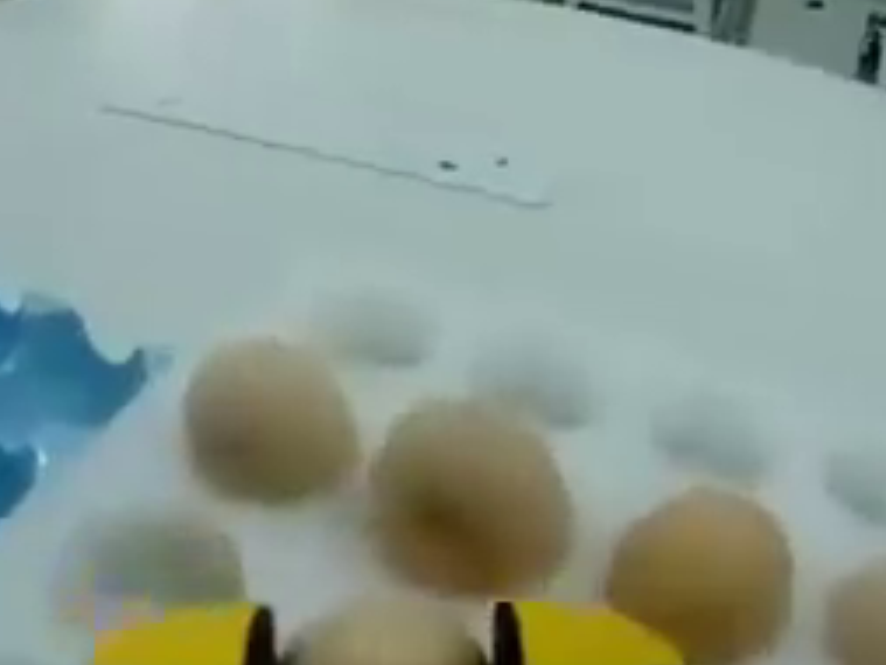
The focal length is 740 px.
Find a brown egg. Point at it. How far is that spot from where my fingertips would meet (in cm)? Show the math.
Where the fingertips would meet: at (445, 563), depth ≈ 12.8 cm
Brown egg: at (471, 498), depth ≈ 14.1 cm
Forward = object depth - fingertip depth = 14.1 - 12.8 = 1.3 cm
Right of the fingertips ≈ 0.6 cm
Down from the fingertips ≈ -0.9 cm
Total distance = √(forward² + right² + down²) = √(1.3² + 0.6² + (-0.9)²) = 1.7 cm
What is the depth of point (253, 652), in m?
0.09
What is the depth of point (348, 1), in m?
0.80
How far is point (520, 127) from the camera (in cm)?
46.1
